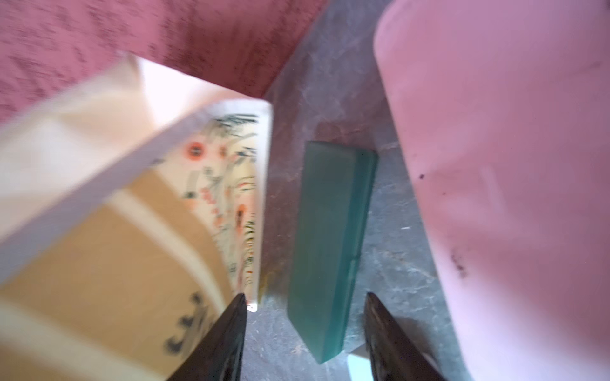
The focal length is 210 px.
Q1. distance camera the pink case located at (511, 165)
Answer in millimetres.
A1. Estimated at 87mm.

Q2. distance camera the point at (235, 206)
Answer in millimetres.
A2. Estimated at 183mm.

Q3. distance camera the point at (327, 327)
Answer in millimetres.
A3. Estimated at 196mm.

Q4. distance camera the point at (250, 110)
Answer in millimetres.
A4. Estimated at 152mm.

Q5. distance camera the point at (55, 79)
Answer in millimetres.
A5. Estimated at 278mm.

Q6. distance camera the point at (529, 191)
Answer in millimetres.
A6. Estimated at 83mm.

